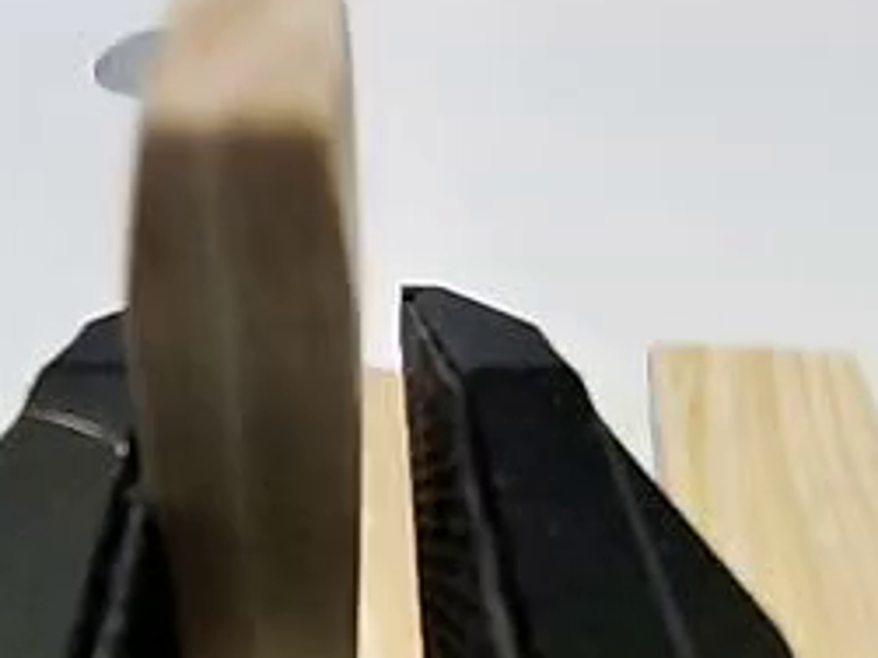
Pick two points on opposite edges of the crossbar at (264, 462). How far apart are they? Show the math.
Real size ~ 1.4 cm
Edge pixels: (141, 462), (362, 462)
Apparent size = 362 - 141 = 221 px
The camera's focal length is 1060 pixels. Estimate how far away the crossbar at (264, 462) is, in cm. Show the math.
Depth = focal length * real size / apparent size = 1060 * 1.4 / 221 = 6.7 cm
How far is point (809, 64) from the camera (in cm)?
31.5
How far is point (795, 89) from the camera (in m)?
0.306
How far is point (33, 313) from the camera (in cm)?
27.4
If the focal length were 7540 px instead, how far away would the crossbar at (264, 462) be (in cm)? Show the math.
Depth = focal length * real size / apparent size = 7540 * 1.4 / 221 = 47.8 cm
